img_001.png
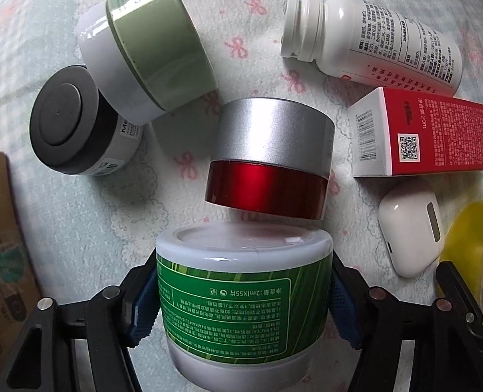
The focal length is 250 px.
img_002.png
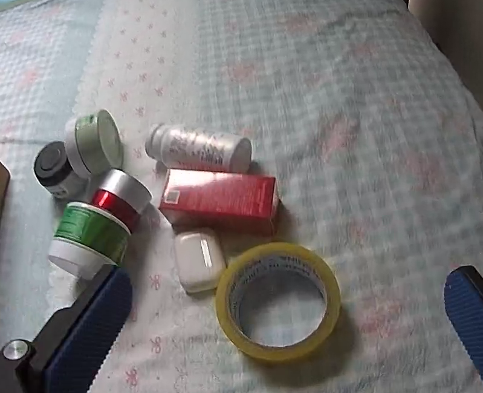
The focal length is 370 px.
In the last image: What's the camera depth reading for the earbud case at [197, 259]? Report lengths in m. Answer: About 0.323 m
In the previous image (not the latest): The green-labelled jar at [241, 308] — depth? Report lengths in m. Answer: About 0.062 m
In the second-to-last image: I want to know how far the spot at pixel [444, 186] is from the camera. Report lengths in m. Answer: About 0.122 m
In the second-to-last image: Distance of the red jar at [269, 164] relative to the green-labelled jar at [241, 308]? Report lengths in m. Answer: About 0.047 m
